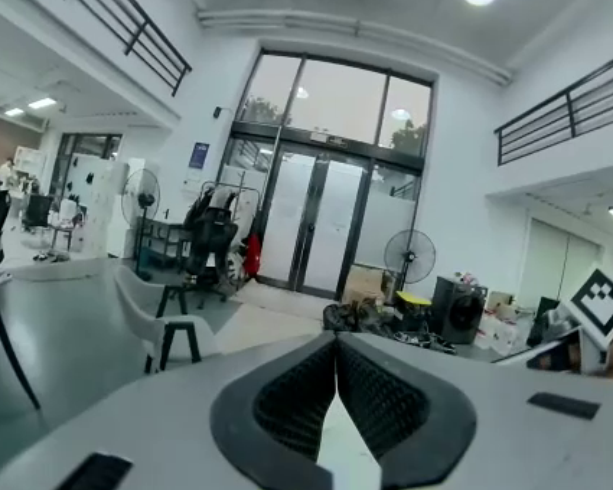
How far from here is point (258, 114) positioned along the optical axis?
11.561 feet

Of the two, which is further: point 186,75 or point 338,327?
point 186,75

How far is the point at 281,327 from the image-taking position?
2.332 m

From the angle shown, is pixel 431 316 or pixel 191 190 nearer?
pixel 431 316

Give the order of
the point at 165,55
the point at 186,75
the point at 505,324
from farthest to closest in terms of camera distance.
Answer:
the point at 186,75 > the point at 165,55 > the point at 505,324

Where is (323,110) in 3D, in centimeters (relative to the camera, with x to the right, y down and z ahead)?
(26.5, -237.2, 340.9)

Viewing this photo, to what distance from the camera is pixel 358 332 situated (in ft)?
7.572

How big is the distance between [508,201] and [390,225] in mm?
2280

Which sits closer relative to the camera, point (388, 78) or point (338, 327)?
point (338, 327)

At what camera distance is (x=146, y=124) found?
3.292m

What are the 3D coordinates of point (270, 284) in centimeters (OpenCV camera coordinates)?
(-60.5, 66.4, 363.3)

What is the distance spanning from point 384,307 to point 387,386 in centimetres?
326.8

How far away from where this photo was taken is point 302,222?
11.630 ft

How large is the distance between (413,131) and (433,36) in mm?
1826

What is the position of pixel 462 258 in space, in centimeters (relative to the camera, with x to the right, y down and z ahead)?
(252.6, 26.2, 304.0)

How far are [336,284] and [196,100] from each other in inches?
161.60

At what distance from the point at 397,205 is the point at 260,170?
2404 millimetres

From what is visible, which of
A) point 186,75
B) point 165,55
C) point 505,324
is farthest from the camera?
point 186,75

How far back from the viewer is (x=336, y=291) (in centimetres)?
356.6

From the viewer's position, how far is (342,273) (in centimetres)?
354.6

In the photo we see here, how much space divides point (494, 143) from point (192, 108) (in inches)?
215.56

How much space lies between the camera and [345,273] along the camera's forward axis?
3539 mm

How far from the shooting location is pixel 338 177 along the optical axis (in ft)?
11.344
